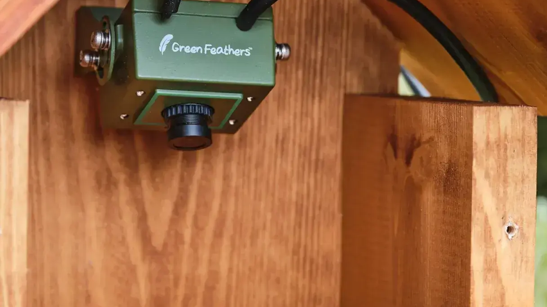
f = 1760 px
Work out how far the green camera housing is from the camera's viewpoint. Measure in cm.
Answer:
51.2
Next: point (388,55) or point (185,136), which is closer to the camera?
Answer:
point (185,136)
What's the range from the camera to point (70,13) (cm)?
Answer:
57.1
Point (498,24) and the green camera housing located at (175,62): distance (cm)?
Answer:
9.6
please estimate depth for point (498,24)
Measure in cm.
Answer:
52.1
